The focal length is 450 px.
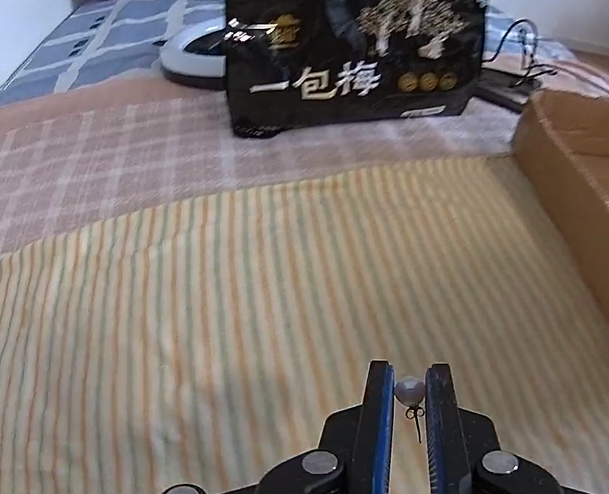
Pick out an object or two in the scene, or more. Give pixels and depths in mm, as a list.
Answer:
- small pearl earring [410,391]: 111 mm
- striped bedsheet [128,314]: 243 mm
- black printed bag [356,54]: 348 mm

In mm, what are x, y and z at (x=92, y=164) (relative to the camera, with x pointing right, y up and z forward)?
(-187, 70, 350)

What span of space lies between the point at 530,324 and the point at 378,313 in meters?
0.090

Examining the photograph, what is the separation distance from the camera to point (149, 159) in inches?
13.92

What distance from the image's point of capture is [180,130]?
0.386 metres

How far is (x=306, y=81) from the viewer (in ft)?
1.145

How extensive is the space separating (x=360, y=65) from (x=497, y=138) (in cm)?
14.8

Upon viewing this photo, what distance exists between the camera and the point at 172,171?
0.339 m

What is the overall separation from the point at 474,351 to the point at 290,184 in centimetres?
17.0

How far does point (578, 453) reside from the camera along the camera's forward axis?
0.175 meters

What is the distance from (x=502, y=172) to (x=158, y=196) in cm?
27.2

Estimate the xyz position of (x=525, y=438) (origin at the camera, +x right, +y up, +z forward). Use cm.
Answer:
(10.5, -9.6, 18.5)

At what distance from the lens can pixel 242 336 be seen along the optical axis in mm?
234

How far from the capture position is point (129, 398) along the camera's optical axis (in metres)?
0.206

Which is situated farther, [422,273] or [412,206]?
[412,206]

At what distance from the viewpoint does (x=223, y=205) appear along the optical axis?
30.4cm

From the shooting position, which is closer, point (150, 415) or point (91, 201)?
point (150, 415)

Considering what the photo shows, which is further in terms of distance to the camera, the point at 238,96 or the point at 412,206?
the point at 238,96
